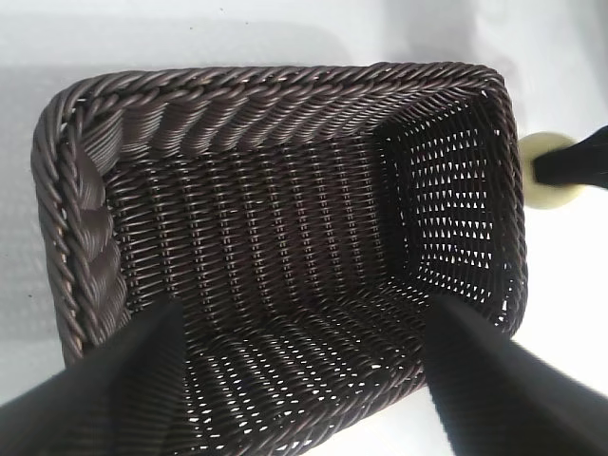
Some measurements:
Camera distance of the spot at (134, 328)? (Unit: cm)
9.7 cm, roughly.

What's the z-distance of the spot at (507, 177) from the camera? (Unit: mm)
316 mm.

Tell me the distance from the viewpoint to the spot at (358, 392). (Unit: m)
That's 0.263 m.

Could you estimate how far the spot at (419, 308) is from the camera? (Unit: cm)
34.0 cm or so.

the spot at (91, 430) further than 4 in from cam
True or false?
false

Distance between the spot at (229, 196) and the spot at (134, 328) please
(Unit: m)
Around 0.222 m, point to point.

